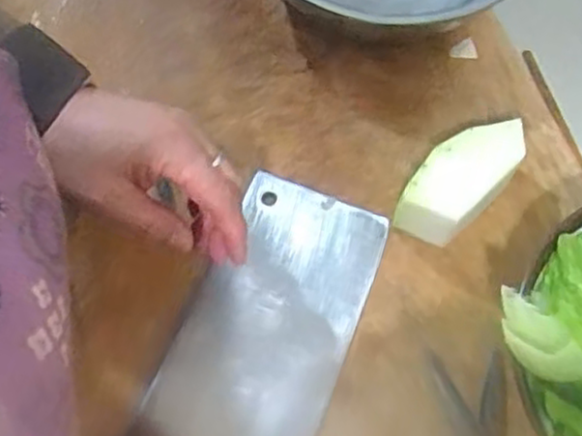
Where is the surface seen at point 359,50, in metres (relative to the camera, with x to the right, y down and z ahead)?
(0.052, -0.128, 0.560)

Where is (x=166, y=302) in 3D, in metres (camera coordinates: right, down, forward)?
(-0.079, 0.053, 0.496)

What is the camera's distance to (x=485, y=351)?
485mm

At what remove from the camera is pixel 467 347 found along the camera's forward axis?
0.486 metres

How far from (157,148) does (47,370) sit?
0.166 m

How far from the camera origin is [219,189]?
1.319 feet

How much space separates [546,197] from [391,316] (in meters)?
0.145

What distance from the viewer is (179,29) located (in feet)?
1.872

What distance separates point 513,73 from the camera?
22.29 inches

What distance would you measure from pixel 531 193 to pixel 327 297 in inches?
6.55

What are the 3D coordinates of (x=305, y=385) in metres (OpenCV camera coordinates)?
(0.010, 0.102, 0.478)

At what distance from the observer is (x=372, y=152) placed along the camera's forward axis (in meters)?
0.526

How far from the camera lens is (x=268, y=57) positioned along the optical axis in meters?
0.561

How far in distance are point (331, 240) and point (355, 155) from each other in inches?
2.50

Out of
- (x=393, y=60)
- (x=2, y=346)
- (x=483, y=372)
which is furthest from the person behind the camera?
(x=393, y=60)

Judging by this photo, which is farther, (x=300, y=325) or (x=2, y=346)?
(x=300, y=325)

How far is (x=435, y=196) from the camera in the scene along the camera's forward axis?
1.518ft

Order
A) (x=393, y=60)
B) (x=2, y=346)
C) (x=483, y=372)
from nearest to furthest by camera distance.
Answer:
1. (x=2, y=346)
2. (x=483, y=372)
3. (x=393, y=60)

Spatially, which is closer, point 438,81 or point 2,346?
point 2,346

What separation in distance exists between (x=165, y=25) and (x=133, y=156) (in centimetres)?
21.9

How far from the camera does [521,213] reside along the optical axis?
20.63 inches

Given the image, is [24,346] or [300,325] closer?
[24,346]

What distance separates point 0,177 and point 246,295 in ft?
0.875
